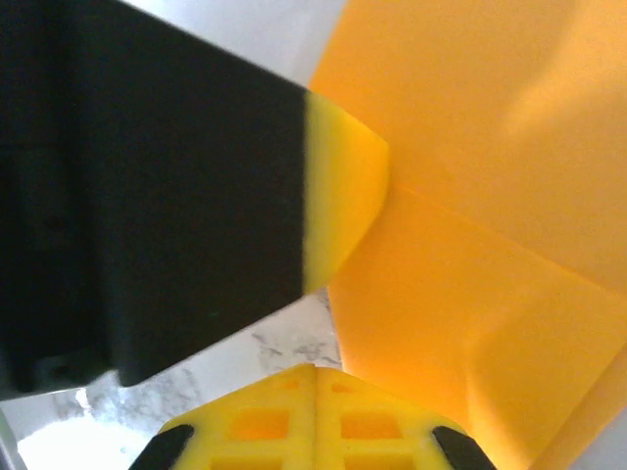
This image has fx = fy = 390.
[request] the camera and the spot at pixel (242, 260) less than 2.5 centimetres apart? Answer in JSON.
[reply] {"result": false}
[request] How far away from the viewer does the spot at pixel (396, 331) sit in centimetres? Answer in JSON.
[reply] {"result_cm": 9.7}
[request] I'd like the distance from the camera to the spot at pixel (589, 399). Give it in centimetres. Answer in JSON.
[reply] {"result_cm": 7.5}
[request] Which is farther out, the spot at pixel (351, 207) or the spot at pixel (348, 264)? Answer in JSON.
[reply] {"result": "spot at pixel (348, 264)"}
